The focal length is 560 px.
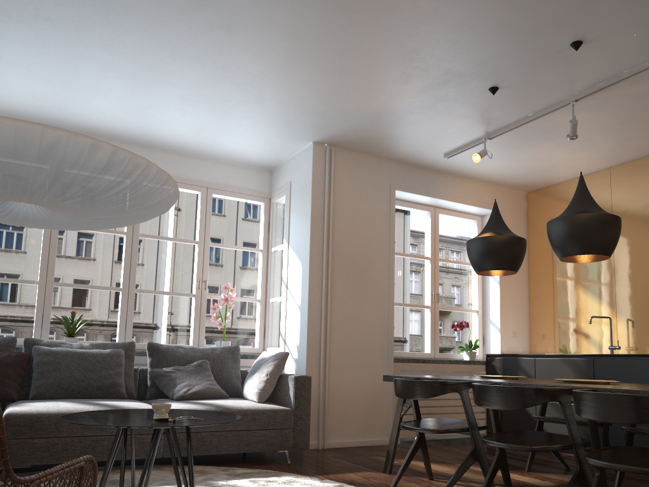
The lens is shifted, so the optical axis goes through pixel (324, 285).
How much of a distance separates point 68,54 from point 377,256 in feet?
10.1

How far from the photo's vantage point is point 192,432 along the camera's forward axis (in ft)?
12.7

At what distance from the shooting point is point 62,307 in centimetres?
5469

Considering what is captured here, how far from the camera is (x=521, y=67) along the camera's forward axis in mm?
3830

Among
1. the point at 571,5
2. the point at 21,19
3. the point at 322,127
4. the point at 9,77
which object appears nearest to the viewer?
the point at 571,5

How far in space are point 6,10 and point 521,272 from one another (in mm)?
5385

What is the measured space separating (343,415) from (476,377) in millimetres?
1548

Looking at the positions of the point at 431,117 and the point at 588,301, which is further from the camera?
the point at 588,301

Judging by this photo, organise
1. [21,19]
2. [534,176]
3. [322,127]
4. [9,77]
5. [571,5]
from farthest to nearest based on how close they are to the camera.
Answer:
[534,176] > [322,127] > [9,77] > [21,19] > [571,5]

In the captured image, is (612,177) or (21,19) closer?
(21,19)

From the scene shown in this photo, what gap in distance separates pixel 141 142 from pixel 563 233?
3.93 meters

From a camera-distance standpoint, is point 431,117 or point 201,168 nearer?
point 431,117

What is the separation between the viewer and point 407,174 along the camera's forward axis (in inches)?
226

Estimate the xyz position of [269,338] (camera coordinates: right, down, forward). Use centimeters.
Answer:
(-180, 175, 1838)

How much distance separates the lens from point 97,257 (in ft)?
183

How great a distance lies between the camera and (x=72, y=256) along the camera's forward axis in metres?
55.5

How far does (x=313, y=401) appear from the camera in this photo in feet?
16.3

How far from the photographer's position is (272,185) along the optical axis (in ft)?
19.7

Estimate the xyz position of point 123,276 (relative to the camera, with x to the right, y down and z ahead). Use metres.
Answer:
(-1.86, -0.09, 5.19)

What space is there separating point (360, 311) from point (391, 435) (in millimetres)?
1583

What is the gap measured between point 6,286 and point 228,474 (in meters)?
58.4

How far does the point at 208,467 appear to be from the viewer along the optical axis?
3.92 m

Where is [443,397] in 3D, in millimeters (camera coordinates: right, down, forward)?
(1201, 1133, 5662)
